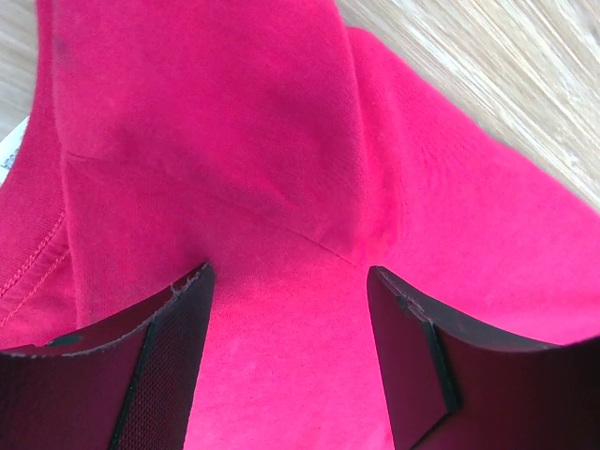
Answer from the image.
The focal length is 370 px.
How far left or right should I steer the arm to line up with the red t-shirt located at (253, 138)? Maybe 1.4 cm left.
Along the direction of approach, how far does the red t-shirt located at (253, 138) lie ahead of the tips? Approximately 3.5 cm.
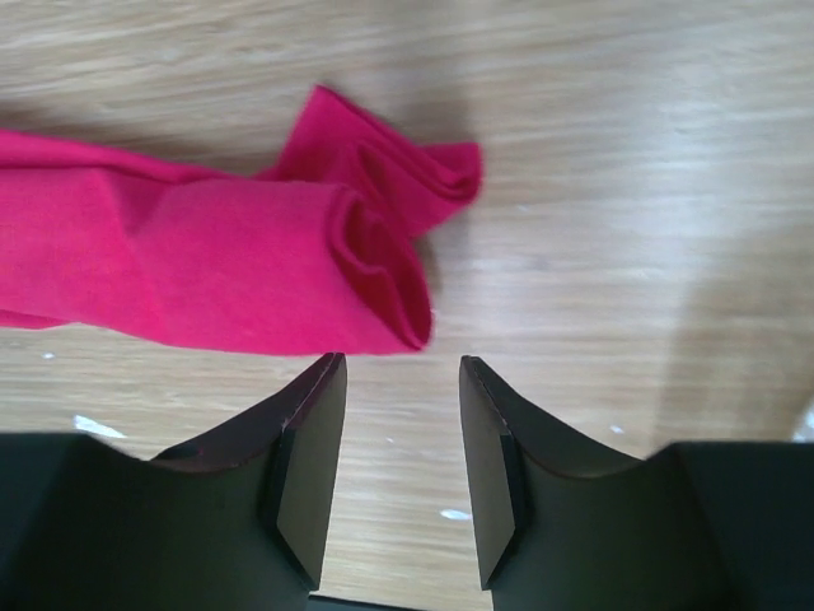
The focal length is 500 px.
How far left or right should I steer the arm to line up with the cloth located at (289, 260)? Maybe 3.8 cm left.
Along the direction of approach, how far does the cloth located at (289, 260) lie ahead of the tips? Approximately 3.8 cm.
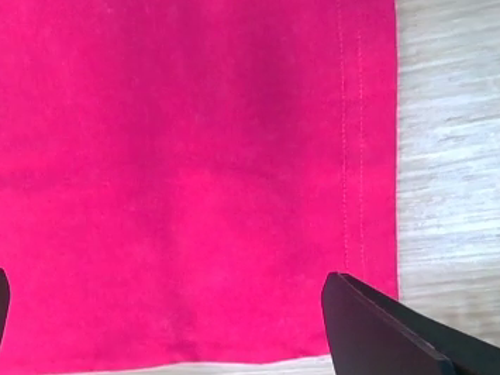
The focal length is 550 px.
How far left or right should I steer the arm to line up with the red cloth located at (107, 89)? Maybe 2.6 cm left.
Along the direction of approach, how far does the red cloth located at (107, 89) lie ahead of the tips? Approximately 12.1 cm.
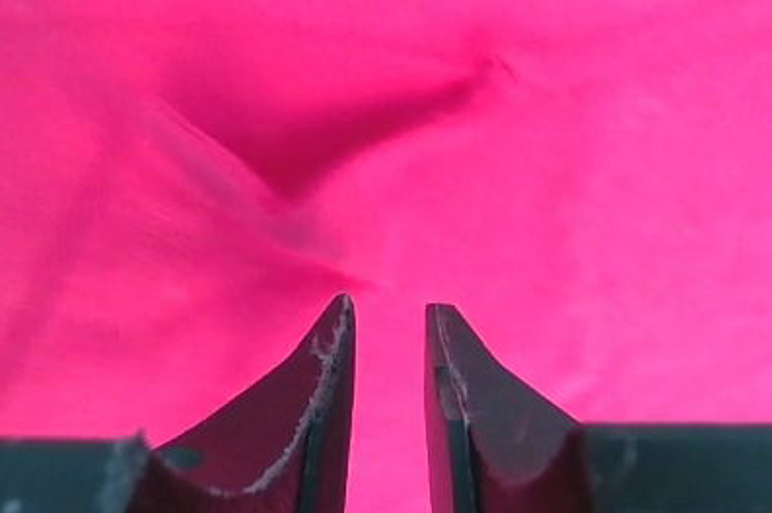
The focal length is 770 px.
How far left or right should I steer the arm to line up with the cloth located at (623, 53)? Maybe 6.5 cm right.
Along the direction of approach, how far does the cloth located at (623, 53) lie ahead of the tips? Approximately 9.5 cm.
